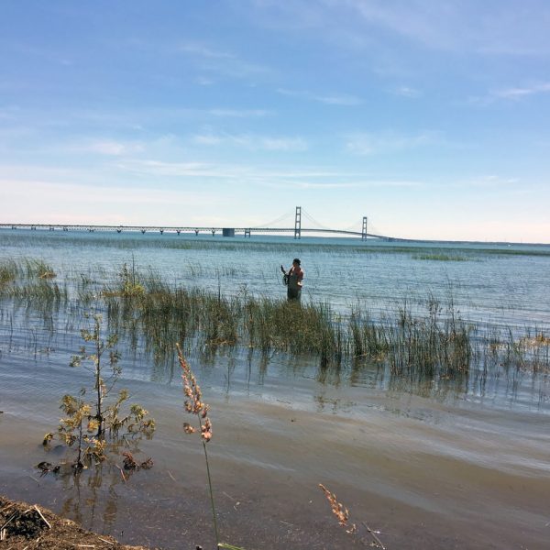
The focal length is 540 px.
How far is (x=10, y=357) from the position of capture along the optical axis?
352 inches

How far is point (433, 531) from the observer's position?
4086 mm

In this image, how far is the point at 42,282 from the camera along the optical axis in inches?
755

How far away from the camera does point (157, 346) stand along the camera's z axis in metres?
10.1

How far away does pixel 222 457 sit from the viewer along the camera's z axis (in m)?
5.30

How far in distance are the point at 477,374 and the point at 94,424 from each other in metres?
6.84

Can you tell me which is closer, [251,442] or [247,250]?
[251,442]

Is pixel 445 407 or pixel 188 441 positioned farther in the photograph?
pixel 445 407

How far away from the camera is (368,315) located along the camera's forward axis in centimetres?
1455

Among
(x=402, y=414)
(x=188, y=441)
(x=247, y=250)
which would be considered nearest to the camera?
(x=188, y=441)

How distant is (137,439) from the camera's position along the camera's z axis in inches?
221

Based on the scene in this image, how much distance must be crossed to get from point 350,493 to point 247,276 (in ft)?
85.3

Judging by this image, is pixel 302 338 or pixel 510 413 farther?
pixel 302 338

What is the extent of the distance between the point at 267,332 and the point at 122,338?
298 cm

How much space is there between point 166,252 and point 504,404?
55.9 m

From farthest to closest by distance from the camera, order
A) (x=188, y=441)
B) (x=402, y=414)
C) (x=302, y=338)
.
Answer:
(x=302, y=338) > (x=402, y=414) > (x=188, y=441)

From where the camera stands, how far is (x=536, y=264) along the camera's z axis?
59.9 m

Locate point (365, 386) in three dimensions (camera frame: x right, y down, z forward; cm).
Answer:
(140, 173, 835)

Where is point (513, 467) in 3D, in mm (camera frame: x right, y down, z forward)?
(2441, 1963, 5492)

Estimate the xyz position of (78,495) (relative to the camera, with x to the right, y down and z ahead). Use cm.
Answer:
(-159, 178, 433)

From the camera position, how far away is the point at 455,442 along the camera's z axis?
612 centimetres

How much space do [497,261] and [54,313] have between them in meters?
58.6

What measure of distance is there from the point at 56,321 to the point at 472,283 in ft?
83.9
